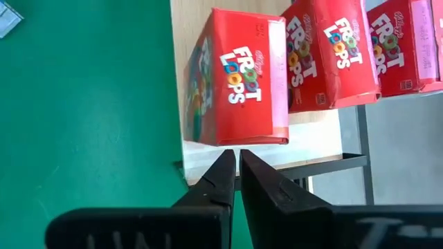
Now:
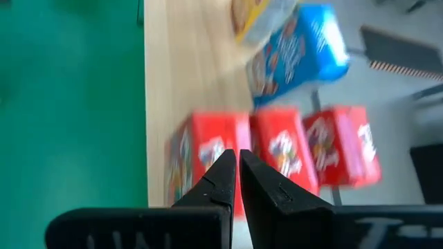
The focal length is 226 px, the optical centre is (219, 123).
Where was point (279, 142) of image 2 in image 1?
[337, 27]
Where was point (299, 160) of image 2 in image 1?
[360, 53]
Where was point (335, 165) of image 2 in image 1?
[399, 66]
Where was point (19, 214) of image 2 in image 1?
[60, 132]
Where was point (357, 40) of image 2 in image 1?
out of view
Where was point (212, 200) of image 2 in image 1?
on the gripper
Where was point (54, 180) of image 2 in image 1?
[85, 103]
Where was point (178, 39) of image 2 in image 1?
out of view
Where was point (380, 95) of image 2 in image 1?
hidden
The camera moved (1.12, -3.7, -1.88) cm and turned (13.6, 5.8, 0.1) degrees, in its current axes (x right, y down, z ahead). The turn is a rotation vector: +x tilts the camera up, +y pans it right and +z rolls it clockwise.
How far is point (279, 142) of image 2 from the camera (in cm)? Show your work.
Same point in image 1: (337, 27)
Lens distortion: small
With the camera's turn undone = (337, 27) rotated by (-13.6, -5.8, -0.1) degrees = (303, 88)
Disparity in y = 88 − 142 = -54 px
Pixels from centre = 88 − 123 = -35 px
Depth = (focal length × move down − pixels from centre × move ahead) ÷ disparity = (226 × (-3.7) − (-35) × (-1.88)) ÷ (-54) = (-836.2 − 65.8) ÷ (-54) = -902 ÷ (-54) = 16.7 cm
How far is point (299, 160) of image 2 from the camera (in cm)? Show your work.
Same point in image 1: (360, 53)
Lens distortion: small
With the camera's turn undone = (360, 53) rotated by (-13.6, -5.8, -0.1) degrees = (325, 111)
Disparity in y = 111 − 160 = -49 px
Pixels from centre = 111 − 123 = -12 px
Depth = (focal length × move down − pixels from centre × move ahead) ÷ disparity = (226 × (-3.7) − (-12) × (-1.88)) ÷ (-49) = (-836.2 − 22.56) ÷ (-49) = -858.76 ÷ (-49) = 17.5 cm
